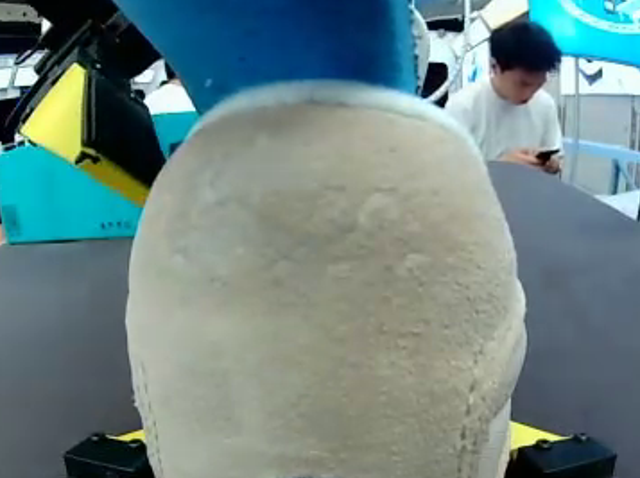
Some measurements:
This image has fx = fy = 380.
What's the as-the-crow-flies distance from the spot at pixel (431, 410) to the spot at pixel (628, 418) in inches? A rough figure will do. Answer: 6 inches
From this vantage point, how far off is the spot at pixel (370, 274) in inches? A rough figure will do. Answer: 2 inches
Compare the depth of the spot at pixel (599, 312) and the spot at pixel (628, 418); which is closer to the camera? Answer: the spot at pixel (628, 418)
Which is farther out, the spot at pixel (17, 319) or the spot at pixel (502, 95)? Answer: the spot at pixel (502, 95)
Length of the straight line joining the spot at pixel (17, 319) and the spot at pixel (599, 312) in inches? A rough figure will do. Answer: 17 inches
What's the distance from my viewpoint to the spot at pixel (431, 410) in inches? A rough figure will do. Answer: 2 inches
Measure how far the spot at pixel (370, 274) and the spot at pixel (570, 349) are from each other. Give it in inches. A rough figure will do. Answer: 7 inches
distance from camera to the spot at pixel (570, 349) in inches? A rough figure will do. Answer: 7 inches
